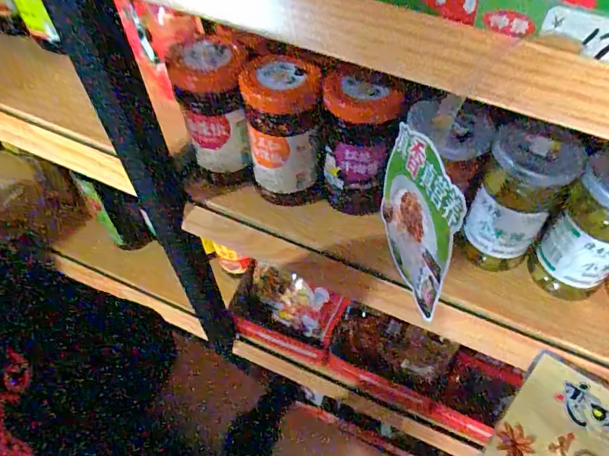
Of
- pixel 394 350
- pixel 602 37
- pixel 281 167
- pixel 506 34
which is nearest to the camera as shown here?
pixel 602 37

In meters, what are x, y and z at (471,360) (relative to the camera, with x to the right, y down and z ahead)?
(0.219, 0.174, 0.539)

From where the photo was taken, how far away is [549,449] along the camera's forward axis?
0.975 ft

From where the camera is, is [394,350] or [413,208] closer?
[413,208]

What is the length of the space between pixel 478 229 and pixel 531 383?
133 mm

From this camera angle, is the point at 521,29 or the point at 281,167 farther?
the point at 281,167

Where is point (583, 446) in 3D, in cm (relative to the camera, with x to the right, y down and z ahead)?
(20.8, 16.3, 29.2)

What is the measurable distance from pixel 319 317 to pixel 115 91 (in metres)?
0.36

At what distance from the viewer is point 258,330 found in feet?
2.09

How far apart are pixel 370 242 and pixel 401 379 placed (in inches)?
10.65

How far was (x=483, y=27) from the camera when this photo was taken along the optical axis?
0.20m

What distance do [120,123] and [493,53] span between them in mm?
352

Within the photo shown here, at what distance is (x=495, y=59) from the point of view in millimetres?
204

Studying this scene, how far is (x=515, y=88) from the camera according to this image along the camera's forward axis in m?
0.20

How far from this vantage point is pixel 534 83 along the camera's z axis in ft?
0.66

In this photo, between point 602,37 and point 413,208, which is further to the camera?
point 413,208

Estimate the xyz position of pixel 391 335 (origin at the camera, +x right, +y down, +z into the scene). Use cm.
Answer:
(11.9, 14.6, 57.0)

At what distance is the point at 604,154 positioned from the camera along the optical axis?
0.977ft

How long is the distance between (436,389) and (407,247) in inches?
15.79

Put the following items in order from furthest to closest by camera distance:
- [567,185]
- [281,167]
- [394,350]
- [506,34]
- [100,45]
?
1. [394,350]
2. [281,167]
3. [100,45]
4. [567,185]
5. [506,34]

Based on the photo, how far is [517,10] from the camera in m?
0.19

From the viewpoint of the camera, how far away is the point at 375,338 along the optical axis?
579 millimetres

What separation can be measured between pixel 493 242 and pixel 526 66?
0.610 feet
